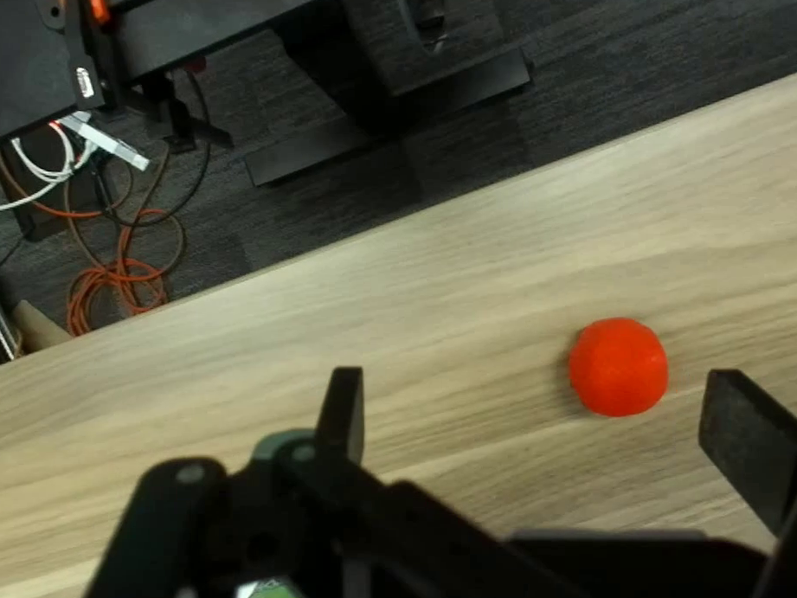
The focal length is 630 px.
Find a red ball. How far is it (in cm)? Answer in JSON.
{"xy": [618, 356], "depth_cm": 27.9}
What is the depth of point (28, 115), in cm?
44.9
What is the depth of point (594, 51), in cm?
131.5
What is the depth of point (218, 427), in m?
0.340
